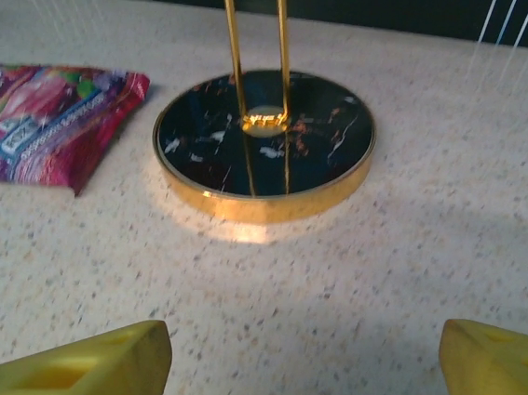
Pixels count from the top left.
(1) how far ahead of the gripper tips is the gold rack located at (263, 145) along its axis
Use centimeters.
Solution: about 16.3 centimeters
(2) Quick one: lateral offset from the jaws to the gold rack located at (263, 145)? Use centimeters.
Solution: left 2.6 centimeters
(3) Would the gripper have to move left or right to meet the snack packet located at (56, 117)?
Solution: left
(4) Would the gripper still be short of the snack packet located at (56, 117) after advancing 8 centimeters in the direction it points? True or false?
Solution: true
